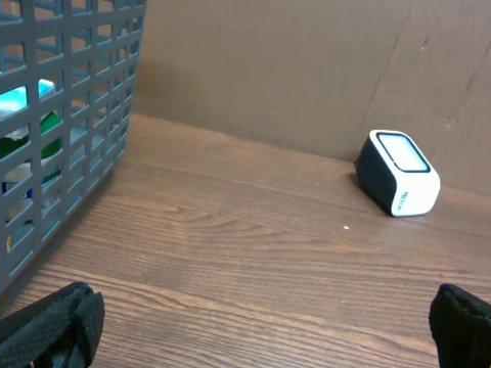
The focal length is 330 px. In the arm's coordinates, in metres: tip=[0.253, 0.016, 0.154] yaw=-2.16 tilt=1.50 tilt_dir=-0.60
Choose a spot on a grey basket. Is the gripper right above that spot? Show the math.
Grey basket: pixel (95, 66)
Where the gripper would land: below the picture
Offset right in the picture ≈ -0.125 m
Offset up in the picture ≈ 0.196 m
Picture right, in the arm's axes = (cos(yaw), sin(yaw)) = (cos(-2.16), sin(-2.16)) = (-0.556, -0.831)
Picture up, in the arm's axes = (-sin(yaw), cos(yaw)) = (0.831, -0.556)
Move = offset right × picture right + offset up × picture up = -0.125 × (-0.556, -0.831) + 0.196 × (0.831, -0.556) = (0.232, -0.005) m
Goal = tip + move = (0.253, 0.016) + (0.232, -0.005) = (0.485, 0.011) m
Length of the move = √(0.232² + (-0.005)²) = 0.232 m
Lined up (within 0.02 m)? 0.232 ≥ 0.02, so no
